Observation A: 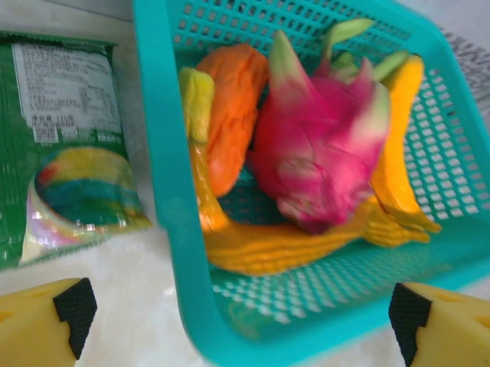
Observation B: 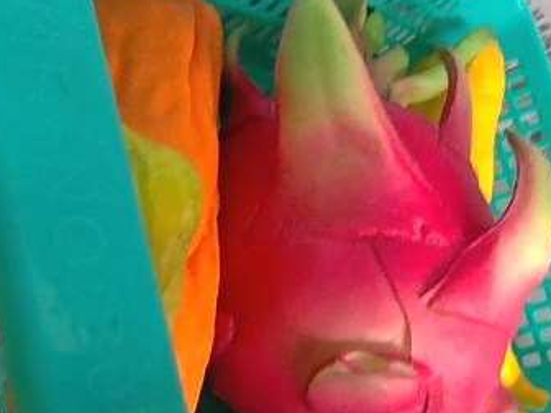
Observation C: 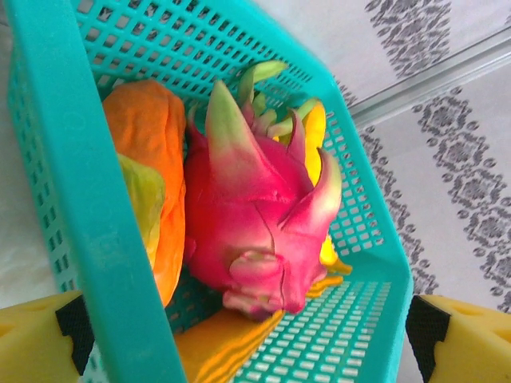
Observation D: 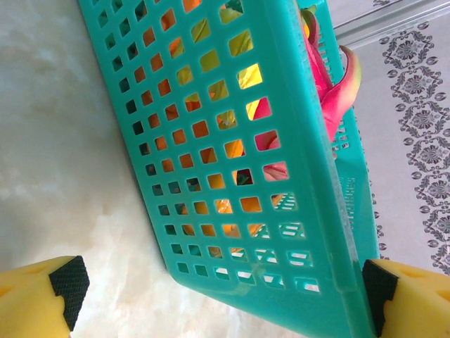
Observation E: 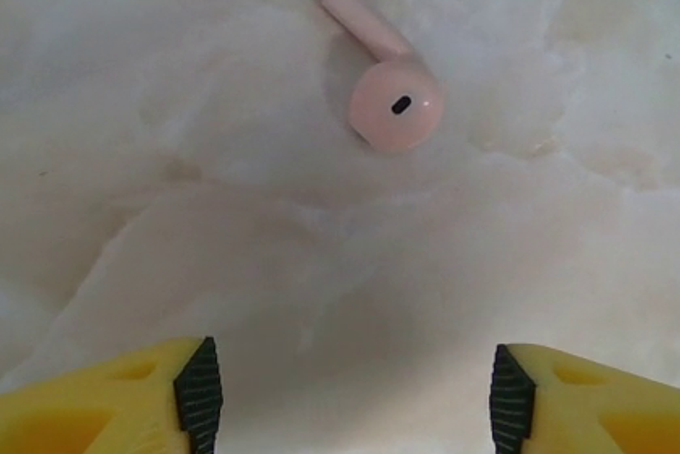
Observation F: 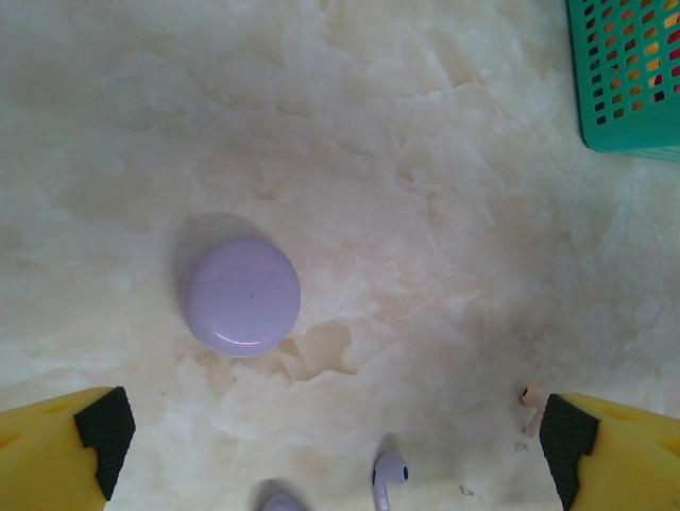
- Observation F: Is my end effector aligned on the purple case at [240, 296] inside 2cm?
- Nope.
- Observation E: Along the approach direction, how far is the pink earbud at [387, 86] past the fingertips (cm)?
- 3.8cm.
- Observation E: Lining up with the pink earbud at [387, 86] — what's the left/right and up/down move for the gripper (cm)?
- Right by 0.5cm and up by 3.0cm.
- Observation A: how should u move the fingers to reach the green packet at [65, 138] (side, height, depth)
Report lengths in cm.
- Left by 10.5cm, up by 2.0cm and forward by 10.2cm.
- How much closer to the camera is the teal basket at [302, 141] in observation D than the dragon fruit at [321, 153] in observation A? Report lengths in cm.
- 11.7cm.
